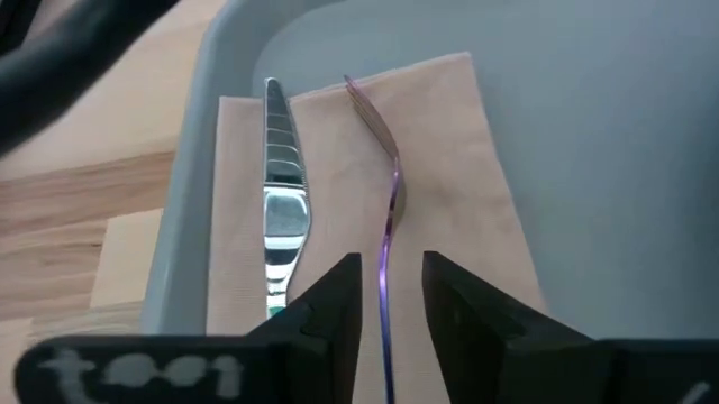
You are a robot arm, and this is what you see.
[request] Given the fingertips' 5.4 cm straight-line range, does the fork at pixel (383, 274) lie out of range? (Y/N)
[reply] N.
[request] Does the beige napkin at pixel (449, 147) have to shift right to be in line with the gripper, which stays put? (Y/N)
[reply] N.
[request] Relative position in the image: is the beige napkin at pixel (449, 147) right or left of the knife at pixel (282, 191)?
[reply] Right.
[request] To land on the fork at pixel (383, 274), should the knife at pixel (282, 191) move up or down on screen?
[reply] Down.
